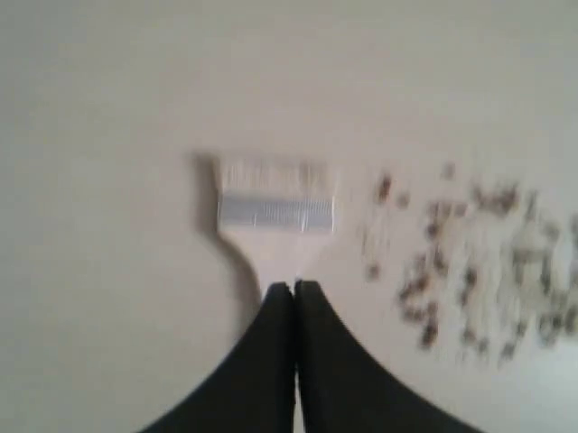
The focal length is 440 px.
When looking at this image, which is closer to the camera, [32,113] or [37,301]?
[37,301]

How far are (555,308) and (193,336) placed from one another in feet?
0.98

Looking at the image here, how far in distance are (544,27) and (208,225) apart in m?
0.43

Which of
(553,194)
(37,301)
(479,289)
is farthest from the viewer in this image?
(553,194)

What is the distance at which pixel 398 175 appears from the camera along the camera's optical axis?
0.38 metres

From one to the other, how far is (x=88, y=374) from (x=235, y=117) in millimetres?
210

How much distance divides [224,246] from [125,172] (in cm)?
9.0

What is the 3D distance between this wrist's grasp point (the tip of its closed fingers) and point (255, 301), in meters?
0.20

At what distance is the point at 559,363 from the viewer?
1.195ft

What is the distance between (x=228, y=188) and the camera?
1.113 ft

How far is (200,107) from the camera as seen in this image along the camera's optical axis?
35.6 cm

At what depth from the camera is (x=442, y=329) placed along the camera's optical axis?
1.135 ft

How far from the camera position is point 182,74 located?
364 mm

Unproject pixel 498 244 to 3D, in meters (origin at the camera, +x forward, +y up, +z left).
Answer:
(0.381, -0.040, -0.180)

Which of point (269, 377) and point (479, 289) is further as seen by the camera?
point (479, 289)

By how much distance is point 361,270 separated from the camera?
0.34 metres

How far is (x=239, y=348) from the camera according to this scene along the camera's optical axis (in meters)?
0.08

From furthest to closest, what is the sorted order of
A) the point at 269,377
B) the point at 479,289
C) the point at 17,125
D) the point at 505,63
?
1. the point at 505,63
2. the point at 479,289
3. the point at 17,125
4. the point at 269,377

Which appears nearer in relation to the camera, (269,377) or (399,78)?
(269,377)

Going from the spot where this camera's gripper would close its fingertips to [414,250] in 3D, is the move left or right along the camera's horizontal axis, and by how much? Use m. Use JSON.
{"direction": "right", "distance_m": 0.101}

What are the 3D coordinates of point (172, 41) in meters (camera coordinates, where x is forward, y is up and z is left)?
(0.373, 0.130, 0.096)

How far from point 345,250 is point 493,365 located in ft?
0.48

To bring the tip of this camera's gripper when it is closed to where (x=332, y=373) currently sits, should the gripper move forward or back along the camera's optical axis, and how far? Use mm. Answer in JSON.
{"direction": "back", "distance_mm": 46}

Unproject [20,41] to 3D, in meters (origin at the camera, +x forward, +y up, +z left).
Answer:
(0.343, 0.118, 0.204)

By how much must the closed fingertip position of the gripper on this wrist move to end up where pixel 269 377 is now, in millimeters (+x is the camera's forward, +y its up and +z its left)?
(-46, 2, 5)

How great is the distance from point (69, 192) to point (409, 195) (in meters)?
0.26

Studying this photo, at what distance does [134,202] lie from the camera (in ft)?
1.05
